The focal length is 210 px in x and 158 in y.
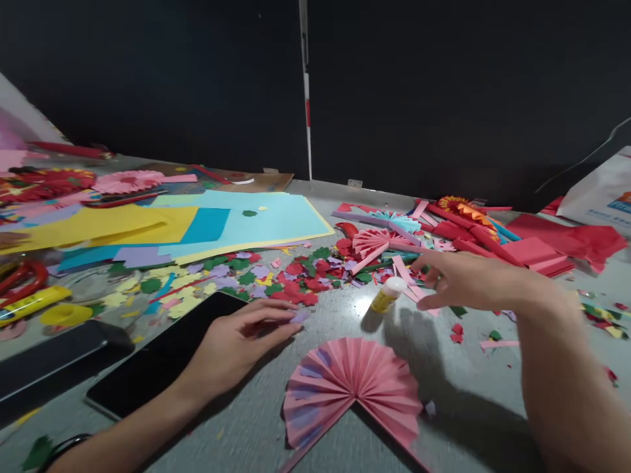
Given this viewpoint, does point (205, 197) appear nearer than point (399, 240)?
No

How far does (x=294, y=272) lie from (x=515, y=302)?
1.034 ft

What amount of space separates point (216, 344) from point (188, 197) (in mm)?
501

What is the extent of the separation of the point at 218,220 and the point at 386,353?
0.469m

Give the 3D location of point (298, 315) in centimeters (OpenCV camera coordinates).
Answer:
(-1.8, 14.0, 28.6)

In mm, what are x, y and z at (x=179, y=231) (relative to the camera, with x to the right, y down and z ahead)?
(-267, -15, 490)

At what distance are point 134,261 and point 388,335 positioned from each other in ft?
1.515

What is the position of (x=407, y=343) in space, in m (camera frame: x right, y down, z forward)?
(0.136, 0.208, 0.282)

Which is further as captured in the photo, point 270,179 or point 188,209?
point 270,179

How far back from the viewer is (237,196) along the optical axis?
23.48 inches

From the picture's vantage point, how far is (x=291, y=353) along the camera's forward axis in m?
0.289

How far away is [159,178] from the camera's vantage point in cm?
66.2

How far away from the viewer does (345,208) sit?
22.46 inches

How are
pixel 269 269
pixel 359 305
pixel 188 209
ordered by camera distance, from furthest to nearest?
pixel 188 209 > pixel 269 269 > pixel 359 305

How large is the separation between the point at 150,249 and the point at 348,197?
1.563 ft

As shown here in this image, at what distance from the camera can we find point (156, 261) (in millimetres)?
433

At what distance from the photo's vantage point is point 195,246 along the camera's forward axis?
454 millimetres

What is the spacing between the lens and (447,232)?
0.457 meters

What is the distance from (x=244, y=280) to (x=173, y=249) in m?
0.167

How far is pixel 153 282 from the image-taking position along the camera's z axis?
0.398 m

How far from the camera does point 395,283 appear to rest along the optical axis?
0.850ft

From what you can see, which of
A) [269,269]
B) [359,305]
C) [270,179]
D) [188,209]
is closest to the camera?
[359,305]

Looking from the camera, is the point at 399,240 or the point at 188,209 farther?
the point at 188,209
